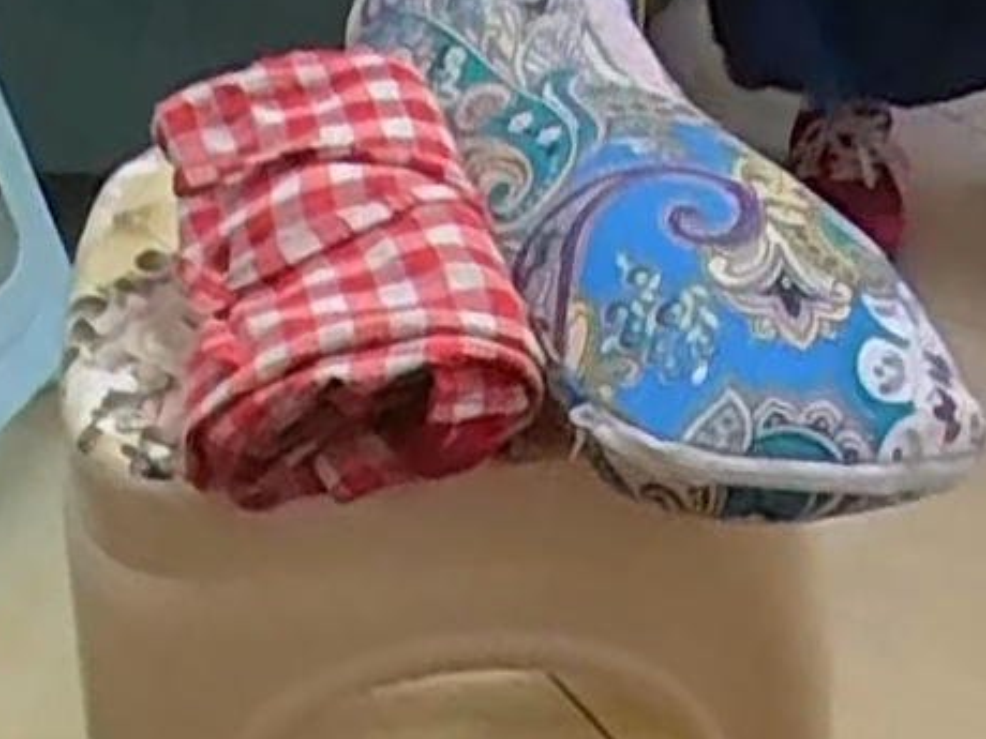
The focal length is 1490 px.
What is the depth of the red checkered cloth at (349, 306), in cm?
52.9
